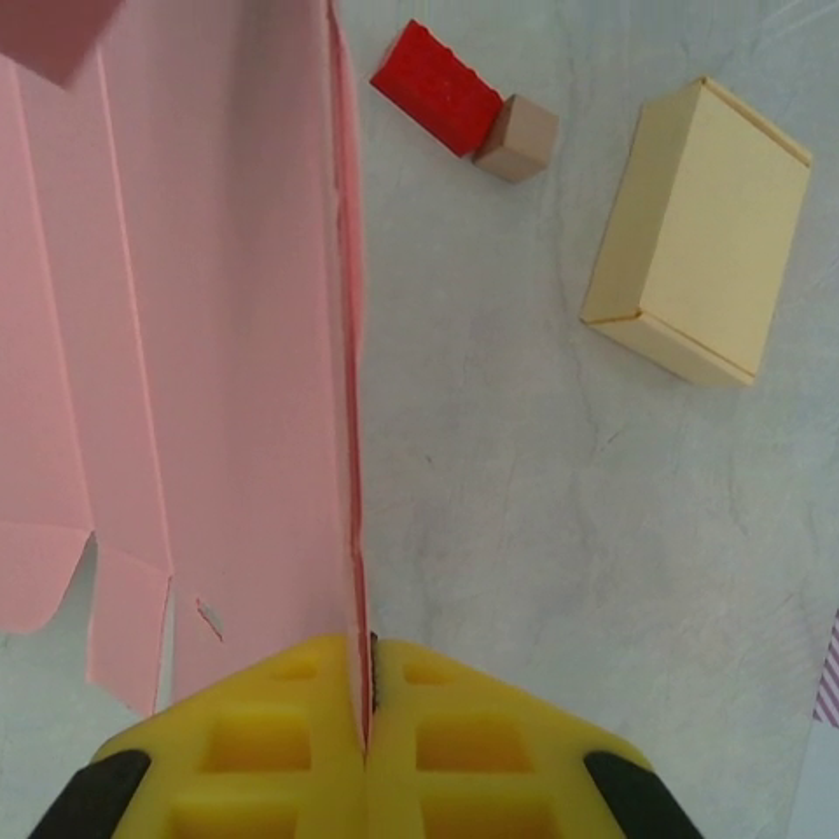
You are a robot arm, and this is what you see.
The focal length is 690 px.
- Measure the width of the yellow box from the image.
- About 11.2 cm.
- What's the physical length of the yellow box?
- About 16.0 cm.
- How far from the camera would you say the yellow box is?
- About 38.7 cm.
